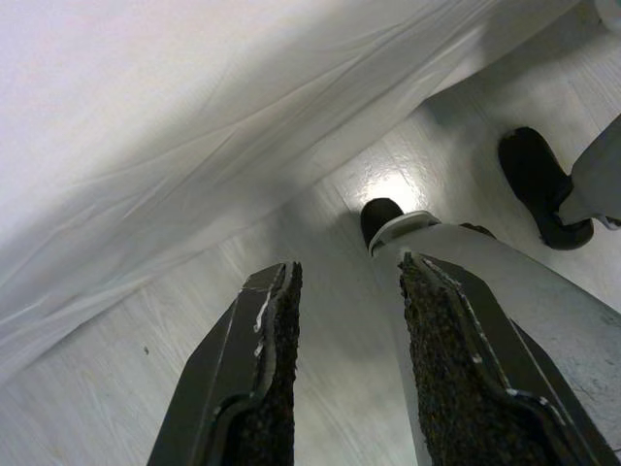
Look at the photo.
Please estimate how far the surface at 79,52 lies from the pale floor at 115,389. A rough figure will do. 664 millimetres
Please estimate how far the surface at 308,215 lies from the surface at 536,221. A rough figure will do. 346 millimetres
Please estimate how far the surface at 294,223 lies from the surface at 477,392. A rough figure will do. 559 millimetres
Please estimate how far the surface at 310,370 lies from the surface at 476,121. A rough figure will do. 470 millimetres
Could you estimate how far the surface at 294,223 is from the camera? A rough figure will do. 619 millimetres
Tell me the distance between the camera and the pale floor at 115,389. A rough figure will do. 675 millimetres
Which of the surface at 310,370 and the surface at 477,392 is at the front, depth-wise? The surface at 477,392
